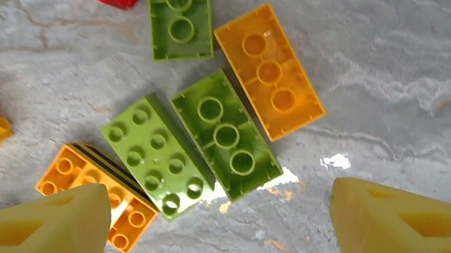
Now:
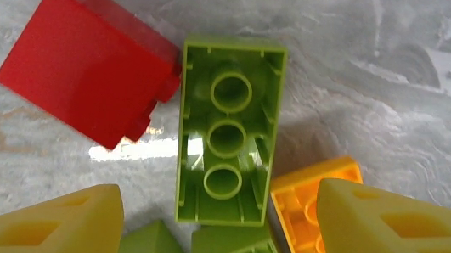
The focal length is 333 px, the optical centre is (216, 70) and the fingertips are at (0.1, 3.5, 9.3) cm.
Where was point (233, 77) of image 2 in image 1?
out of view
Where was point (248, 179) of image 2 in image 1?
[198, 27]
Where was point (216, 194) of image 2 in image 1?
[178, 39]
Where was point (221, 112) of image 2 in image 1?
out of view
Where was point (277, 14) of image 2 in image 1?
out of view
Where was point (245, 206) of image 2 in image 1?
[199, 47]
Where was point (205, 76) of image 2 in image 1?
out of view
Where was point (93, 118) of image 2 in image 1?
out of view
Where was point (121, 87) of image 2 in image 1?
out of view
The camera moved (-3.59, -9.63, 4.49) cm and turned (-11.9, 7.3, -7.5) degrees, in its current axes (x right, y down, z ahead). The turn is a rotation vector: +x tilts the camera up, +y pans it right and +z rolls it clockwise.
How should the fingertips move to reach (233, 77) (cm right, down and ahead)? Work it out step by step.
Same point in image 1: out of view, so can't triangulate
Depth by eye ≈ 11.2 cm
Right of the camera = (x - centre x) * depth / focal length = (233 - 216) * 11.2 / 333 = 0.6 cm
Down from the camera = (y - centre y) * depth / focal length = (77 - 70) * 11.2 / 333 = 0.2 cm
From the fingertips = (right, down, depth) - fingertips = (0.6, 0.2, 11.2) - (0.1, 3.5, 9.3) = (0.5, -3.3, 1.9) cm
Would closing now pinch that exact spot? no
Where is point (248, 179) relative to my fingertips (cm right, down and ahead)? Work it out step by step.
Same point in image 1: (198, 27)
Lens distortion: small
Without the rotation = (198, 27) rotated by (11.9, -7.3, 7.5) degrees = (164, -52)
Parallax in y = -52 - 179 = -231 px
Pixels from centre = -52 - 70 = -122 px
Depth = (focal length * move down - pixels from centre * move ahead) / parallax = (333 * (-9.63) - (-122) * 4.49) / (-231) = (-3206.79 - (-547.78)) / (-231) = -2659.01 / (-231) = 11.5 cm
Right of the camera = (x - centre x) * depth / focal length = (248 - 216) * 11.5 / 333 = 1.1 cm
Down from the camera = (y - centre y) * depth / focal length = (179 - 70) * 11.5 / 333 = 3.8 cm
From the fingertips = (right, down, depth) - fingertips = (1.1, 3.8, 11.5) - (0.1, 3.5, 9.3) = (1.0, 0.3, 2.2) cm
Would closing now pinch that exact spot? no
